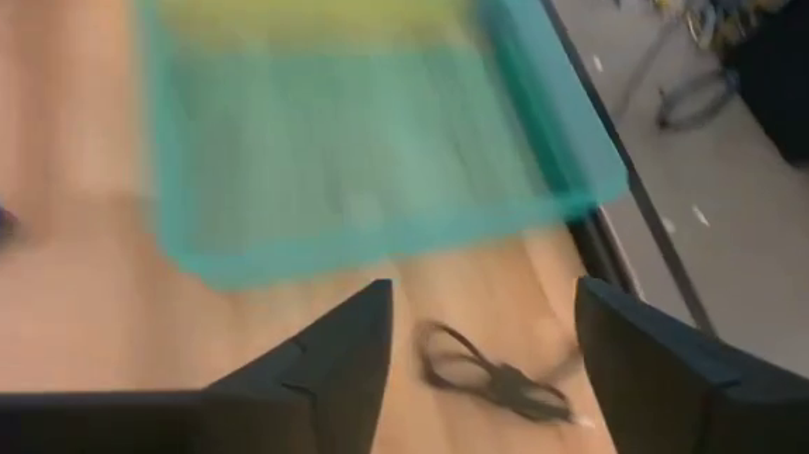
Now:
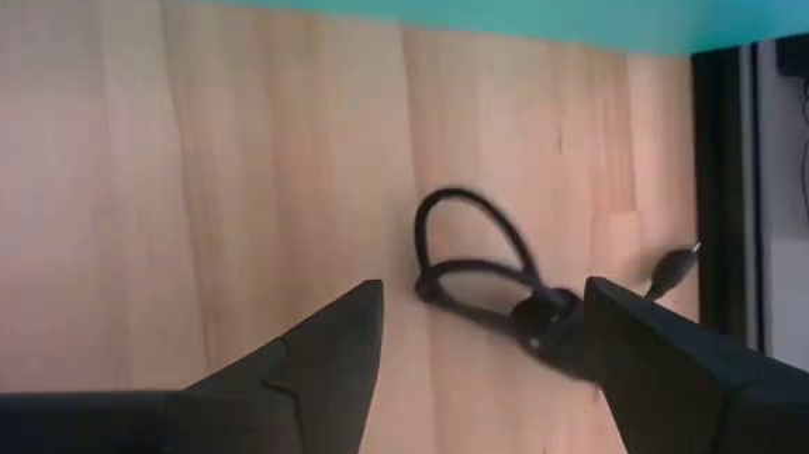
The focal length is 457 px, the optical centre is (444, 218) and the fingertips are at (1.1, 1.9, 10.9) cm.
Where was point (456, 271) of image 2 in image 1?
[440, 363]
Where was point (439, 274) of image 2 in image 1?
[434, 367]
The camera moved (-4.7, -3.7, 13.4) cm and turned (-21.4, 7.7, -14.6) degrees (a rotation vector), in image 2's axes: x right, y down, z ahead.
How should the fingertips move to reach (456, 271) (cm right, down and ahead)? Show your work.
In image 1: (440, 363)
Lens distortion: small
Without the rotation = (440, 363) rotated by (21.4, -7.7, 14.6) degrees = (366, 177)
Disparity in y = 177 - 271 = -94 px
Pixels from centre = 177 - 218 = -41 px
Depth = (focal length · move down - pixels from centre · move ahead) / disparity = (457 · (-3.7) - (-41) · 13.4) / (-94) = (-1690.9 - (-549.4)) / (-94) = -1141.5 / (-94) = 12.1 cm
Right of the camera = (x - centre x) · depth / focal length = (456 - 444) · 12.1 / 457 = 0.3 cm
Down from the camera = (y - centre y) · depth / focal length = (271 - 218) · 12.1 / 457 = 1.4 cm
Offset = (right, down, depth) - fingertips = (0.3, 1.4, 12.1) - (1.1, 1.9, 10.9) = (-0.8, -0.5, 1.2) cm
If I closed now, would that point be between the fingertips? maybe
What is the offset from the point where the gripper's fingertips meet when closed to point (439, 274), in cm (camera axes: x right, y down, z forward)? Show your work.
In image 1: (434, 367)
Lens distortion: small
Without the rotation = (434, 367) rotated by (21.4, -7.7, 14.6) degrees = (359, 179)
Disparity in y = 179 - 274 = -95 px
Pixels from centre = 179 - 218 = -39 px
Depth = (focal length · move down - pixels from centre · move ahead) / disparity = (457 · (-3.7) - (-39) · 13.4) / (-95) = (-1690.9 - (-522.6)) / (-95) = -1168.3 / (-95) = 12.3 cm
Right of the camera = (x - centre x) · depth / focal length = (439 - 444) · 12.3 / 457 = -0.1 cm
Down from the camera = (y - centre y) · depth / focal length = (274 - 218) · 12.3 / 457 = 1.5 cm
Offset = (right, down, depth) - fingertips = (-0.1, 1.5, 12.3) - (1.1, 1.9, 10.9) = (-1.2, -0.4, 1.4) cm
If I closed now, would that point be between the fingertips? maybe
